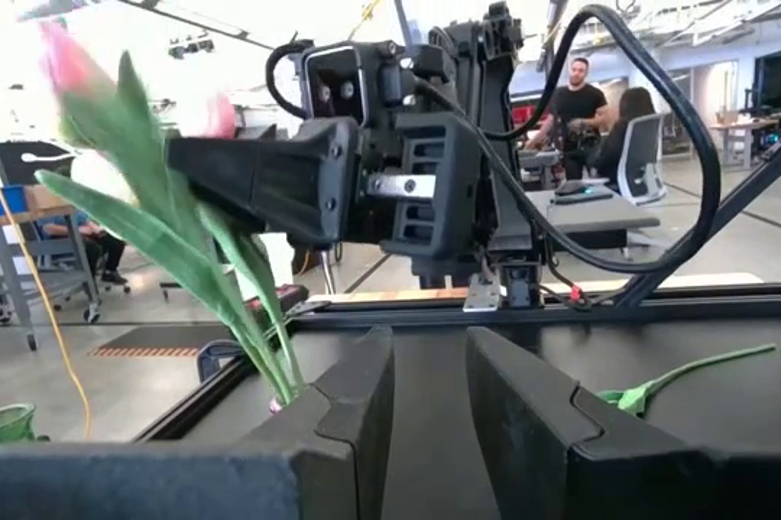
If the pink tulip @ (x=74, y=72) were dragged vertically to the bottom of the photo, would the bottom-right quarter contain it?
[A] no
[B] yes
[A] no
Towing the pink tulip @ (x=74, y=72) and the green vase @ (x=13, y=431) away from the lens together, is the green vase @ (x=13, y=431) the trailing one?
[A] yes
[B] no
[B] no
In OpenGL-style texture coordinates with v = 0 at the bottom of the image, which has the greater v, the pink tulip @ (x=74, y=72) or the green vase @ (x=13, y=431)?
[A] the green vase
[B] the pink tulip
[B] the pink tulip
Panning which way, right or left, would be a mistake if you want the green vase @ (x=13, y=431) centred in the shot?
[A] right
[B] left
[A] right
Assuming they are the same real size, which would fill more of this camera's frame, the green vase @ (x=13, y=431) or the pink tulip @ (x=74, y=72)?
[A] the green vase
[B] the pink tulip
[B] the pink tulip
